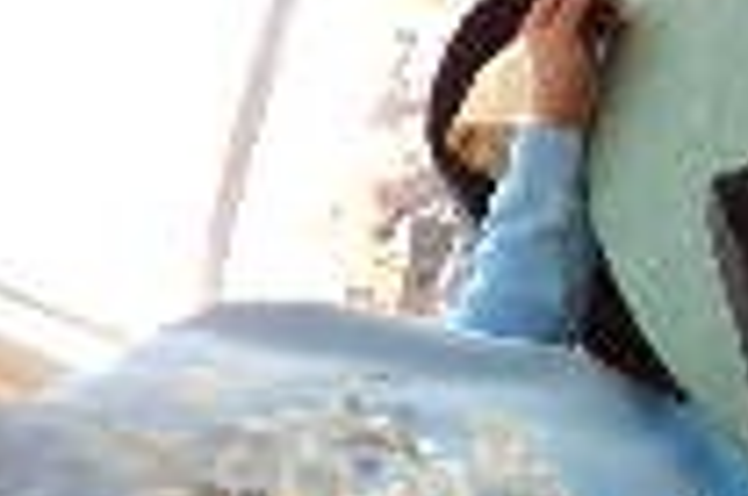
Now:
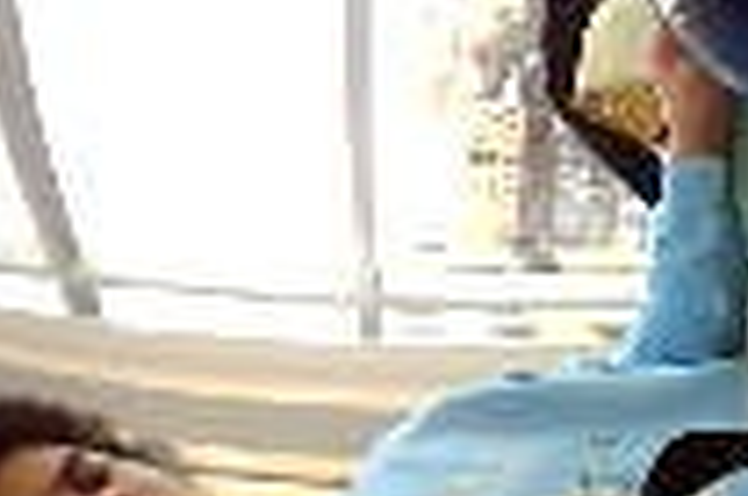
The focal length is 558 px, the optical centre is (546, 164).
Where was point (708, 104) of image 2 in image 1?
[576, 72]
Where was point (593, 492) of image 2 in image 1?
[356, 416]
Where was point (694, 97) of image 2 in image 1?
[564, 59]
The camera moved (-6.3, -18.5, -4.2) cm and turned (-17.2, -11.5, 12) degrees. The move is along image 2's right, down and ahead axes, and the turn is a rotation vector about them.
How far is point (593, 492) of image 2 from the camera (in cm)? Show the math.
In image 1: (356, 416)
Lens distortion: too large to triangulate
Estimated depth ≈ 38.1 cm
